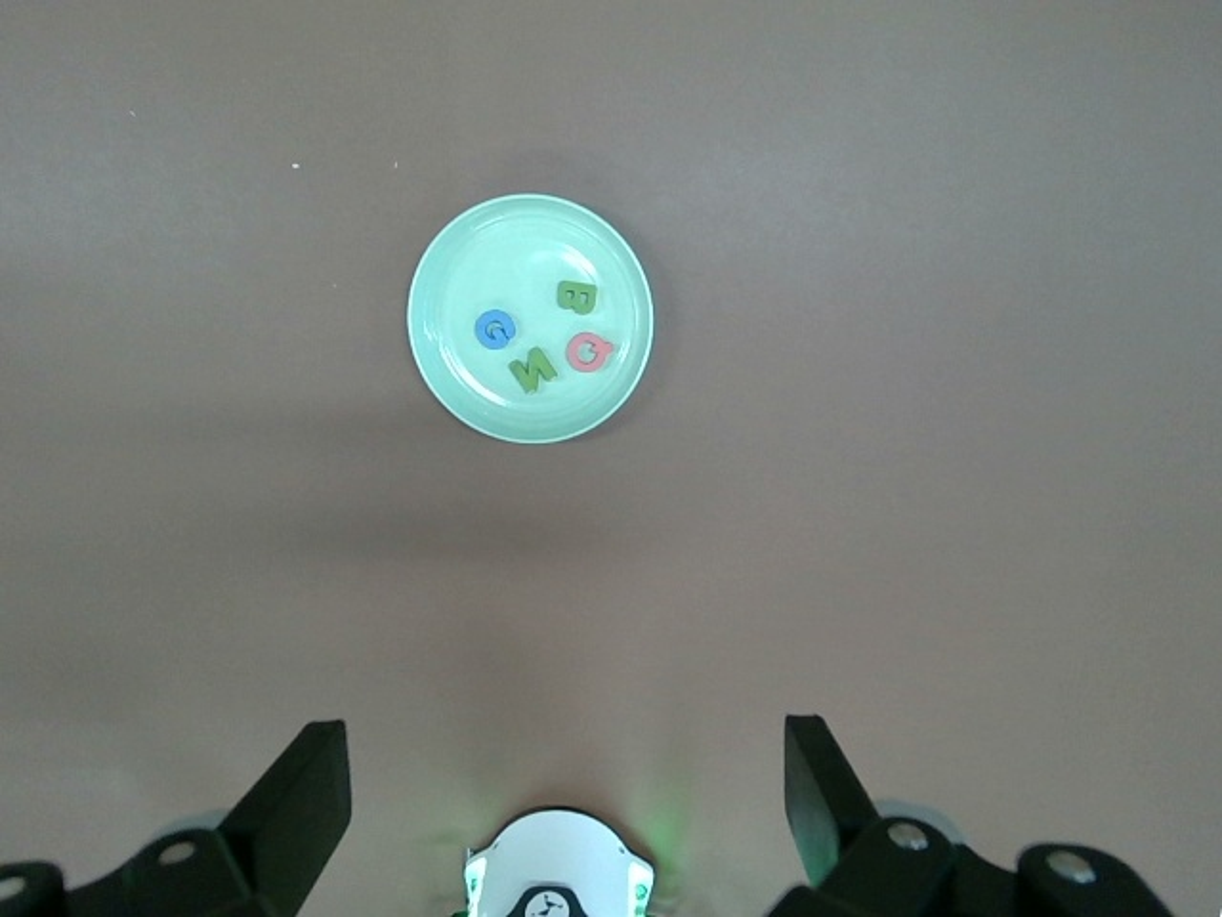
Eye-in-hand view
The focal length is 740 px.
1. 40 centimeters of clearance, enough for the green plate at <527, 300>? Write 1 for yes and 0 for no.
1
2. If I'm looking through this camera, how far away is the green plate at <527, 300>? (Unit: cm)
61.1 centimeters
